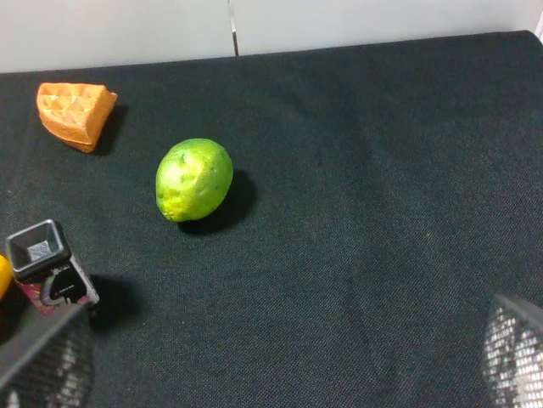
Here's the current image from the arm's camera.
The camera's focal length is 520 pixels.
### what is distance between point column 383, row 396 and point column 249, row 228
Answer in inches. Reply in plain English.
Point column 383, row 396 and point column 249, row 228 sit about 7.2 in from each other.

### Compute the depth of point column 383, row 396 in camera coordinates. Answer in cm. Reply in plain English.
From where the picture was taken, point column 383, row 396 is about 37.0 cm away.

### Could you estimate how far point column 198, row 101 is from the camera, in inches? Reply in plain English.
Point column 198, row 101 is at a depth of 23.9 in.

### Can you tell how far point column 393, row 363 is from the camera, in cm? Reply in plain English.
The distance between the lens and point column 393, row 363 is 38.6 cm.

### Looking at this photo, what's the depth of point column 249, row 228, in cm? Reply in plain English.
Seen from the camera, point column 249, row 228 lies at a depth of 47.4 cm.

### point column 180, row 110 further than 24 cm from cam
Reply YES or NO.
YES

